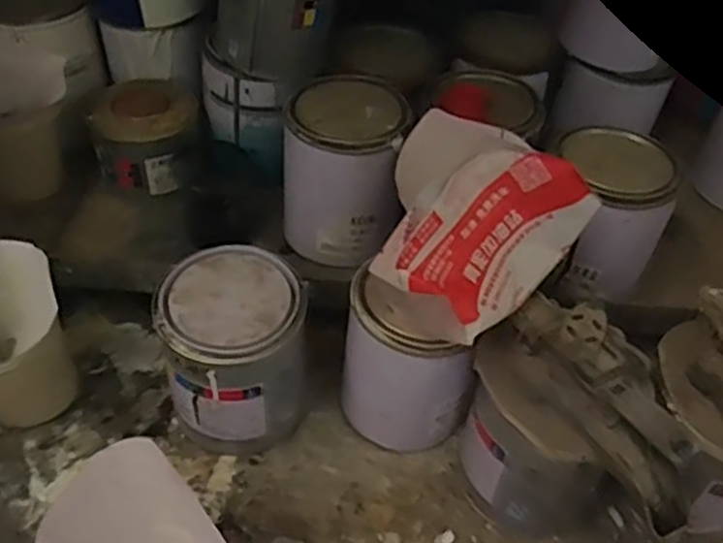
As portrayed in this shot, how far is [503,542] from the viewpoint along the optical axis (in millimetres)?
560

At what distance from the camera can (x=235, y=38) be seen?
0.62 meters

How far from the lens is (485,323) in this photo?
46.3cm

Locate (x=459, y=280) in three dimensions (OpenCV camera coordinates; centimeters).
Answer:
(6.4, 0.6, 48.2)

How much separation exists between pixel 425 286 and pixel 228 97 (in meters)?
0.30

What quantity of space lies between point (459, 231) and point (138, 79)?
389mm

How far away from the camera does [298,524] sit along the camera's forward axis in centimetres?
55.8

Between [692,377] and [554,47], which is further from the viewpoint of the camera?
[554,47]

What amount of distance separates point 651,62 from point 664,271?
0.20 m

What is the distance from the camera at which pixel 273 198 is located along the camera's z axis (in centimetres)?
69.2

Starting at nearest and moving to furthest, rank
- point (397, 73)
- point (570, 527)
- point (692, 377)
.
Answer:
point (692, 377) < point (570, 527) < point (397, 73)

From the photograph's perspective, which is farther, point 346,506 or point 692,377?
point 346,506

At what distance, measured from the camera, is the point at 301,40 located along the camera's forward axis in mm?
623

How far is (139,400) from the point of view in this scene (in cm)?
62.2

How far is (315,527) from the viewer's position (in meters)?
0.56

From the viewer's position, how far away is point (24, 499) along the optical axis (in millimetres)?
562

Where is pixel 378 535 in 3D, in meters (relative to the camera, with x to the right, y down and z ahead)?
(0.013, 0.198, 0.556)

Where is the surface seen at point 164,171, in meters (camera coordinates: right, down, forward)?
(-0.177, -0.090, 0.664)

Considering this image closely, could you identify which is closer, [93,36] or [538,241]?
[538,241]

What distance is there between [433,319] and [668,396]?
0.540 feet

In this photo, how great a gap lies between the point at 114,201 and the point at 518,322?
38.3cm

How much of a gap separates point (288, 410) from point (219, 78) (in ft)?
0.99

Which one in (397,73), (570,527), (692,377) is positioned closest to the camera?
(692,377)
